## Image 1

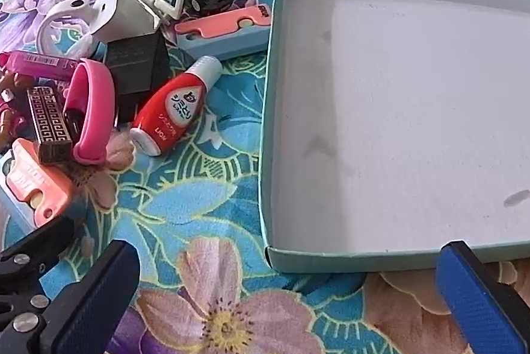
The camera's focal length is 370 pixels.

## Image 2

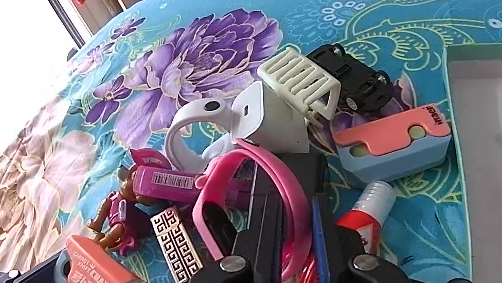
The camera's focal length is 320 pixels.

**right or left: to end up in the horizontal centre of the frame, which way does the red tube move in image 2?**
left

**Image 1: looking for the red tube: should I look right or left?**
left

